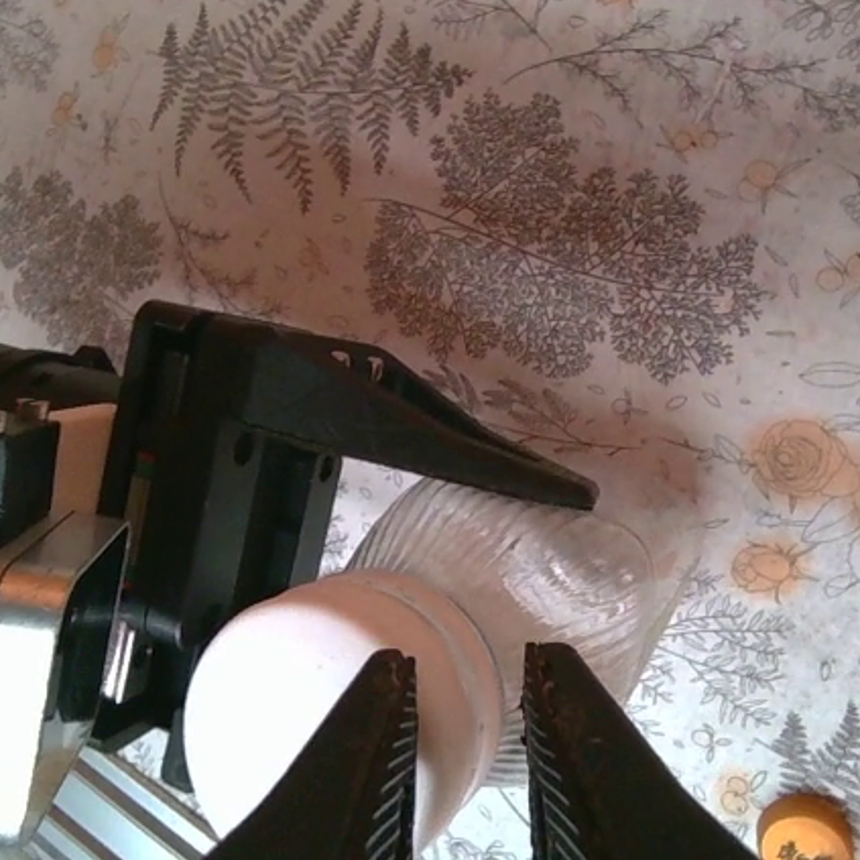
How far does the hand have to reach forward to get level with the white cap located at column 279, row 665? (Unit: millimetres) Leave out the unit.
Answer:
9
can u tell if the white cap located at column 279, row 665 is left or right of gripper
Answer:
left
